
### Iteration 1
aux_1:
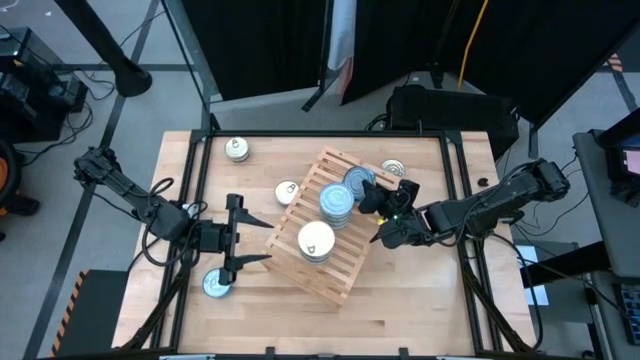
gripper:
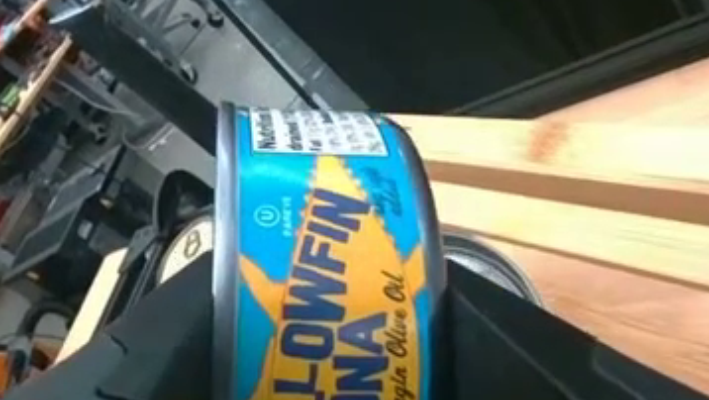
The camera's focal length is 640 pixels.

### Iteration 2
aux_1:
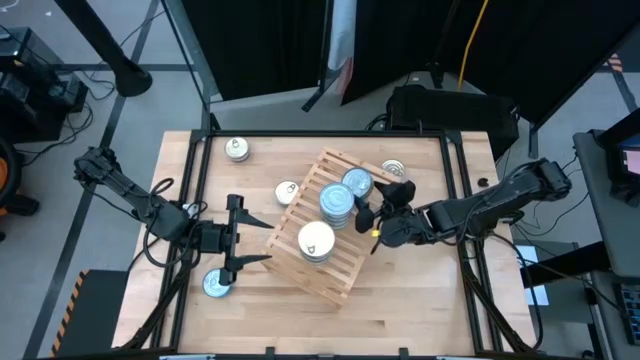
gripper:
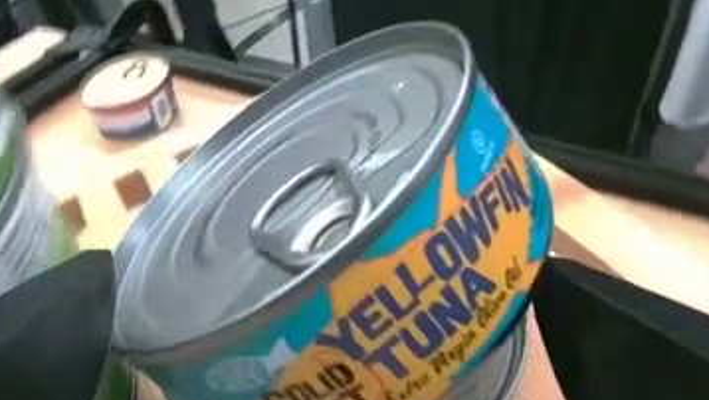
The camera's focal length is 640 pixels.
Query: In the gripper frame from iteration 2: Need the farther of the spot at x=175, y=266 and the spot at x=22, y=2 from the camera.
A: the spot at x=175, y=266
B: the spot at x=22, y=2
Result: B
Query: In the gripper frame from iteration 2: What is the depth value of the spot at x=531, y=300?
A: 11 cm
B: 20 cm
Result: A
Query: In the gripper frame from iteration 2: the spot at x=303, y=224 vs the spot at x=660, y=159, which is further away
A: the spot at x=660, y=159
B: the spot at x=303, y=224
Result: A
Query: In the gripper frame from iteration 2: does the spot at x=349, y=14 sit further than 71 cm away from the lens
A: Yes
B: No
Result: A
